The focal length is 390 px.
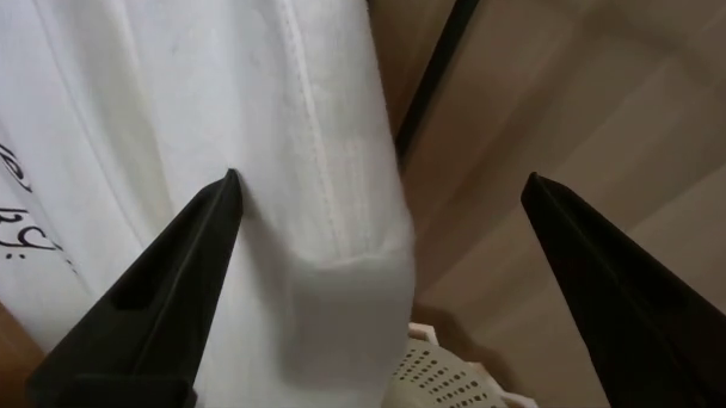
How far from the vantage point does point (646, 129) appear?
0.570m

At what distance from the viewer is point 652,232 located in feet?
2.127

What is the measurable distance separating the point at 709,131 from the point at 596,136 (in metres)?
0.137

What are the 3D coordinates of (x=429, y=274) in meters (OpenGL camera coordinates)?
(0.192, -0.205, -1.119)

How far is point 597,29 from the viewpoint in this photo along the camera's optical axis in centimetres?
55.5

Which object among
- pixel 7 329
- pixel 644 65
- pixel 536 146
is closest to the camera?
pixel 644 65

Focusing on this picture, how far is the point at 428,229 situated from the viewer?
1030 millimetres

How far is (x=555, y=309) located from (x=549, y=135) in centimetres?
43.4

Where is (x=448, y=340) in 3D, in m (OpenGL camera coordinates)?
(0.275, -0.441, -1.245)

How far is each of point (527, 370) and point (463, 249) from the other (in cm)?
43.3

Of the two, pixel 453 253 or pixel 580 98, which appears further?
pixel 453 253

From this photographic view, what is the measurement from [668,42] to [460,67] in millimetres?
316

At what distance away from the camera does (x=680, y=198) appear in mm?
591

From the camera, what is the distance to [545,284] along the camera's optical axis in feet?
2.829

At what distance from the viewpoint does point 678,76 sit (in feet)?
1.677

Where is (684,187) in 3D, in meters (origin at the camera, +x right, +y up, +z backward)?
(0.480, 0.024, -0.579)

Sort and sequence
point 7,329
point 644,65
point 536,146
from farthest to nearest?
point 7,329
point 536,146
point 644,65

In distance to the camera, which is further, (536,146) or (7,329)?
(7,329)

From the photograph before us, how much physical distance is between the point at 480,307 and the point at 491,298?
0.202 ft

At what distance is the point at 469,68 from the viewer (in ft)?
2.375

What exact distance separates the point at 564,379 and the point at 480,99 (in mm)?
786

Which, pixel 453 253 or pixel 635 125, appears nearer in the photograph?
pixel 635 125

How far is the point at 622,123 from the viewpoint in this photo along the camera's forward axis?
0.588 metres
